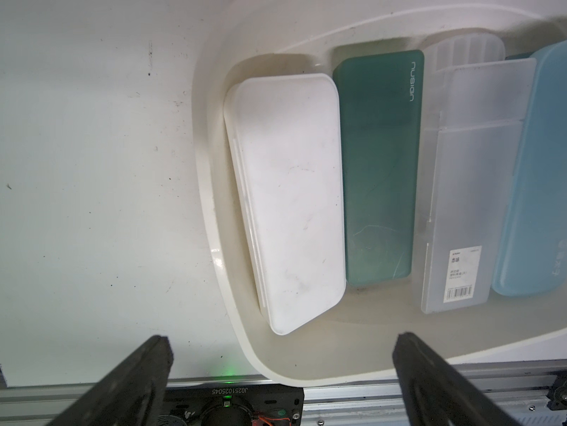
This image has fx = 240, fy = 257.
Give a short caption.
Plastic cases in a cream bin
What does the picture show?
A top-down view shows white, green, clear and blue cases lined up in an off-white bin on a white surface, with dark gripper fingers at the bottom edge.
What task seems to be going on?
Picking cases from a bin
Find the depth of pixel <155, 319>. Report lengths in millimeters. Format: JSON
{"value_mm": 268}
